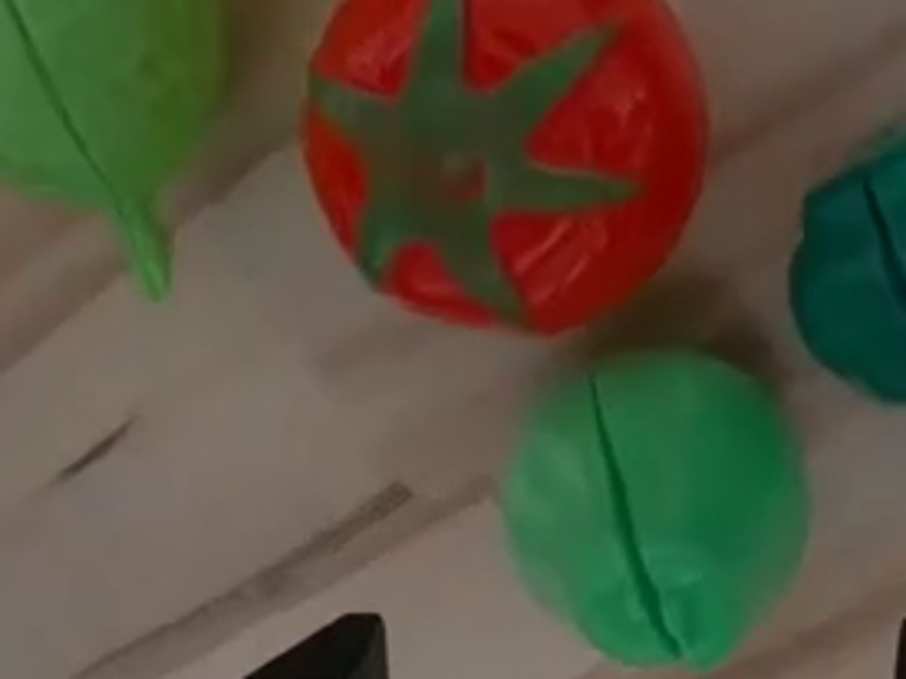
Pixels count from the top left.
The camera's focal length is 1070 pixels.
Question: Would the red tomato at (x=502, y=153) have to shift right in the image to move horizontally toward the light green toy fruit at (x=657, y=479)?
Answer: yes

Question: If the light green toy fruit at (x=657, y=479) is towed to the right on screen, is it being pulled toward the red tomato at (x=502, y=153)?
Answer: no

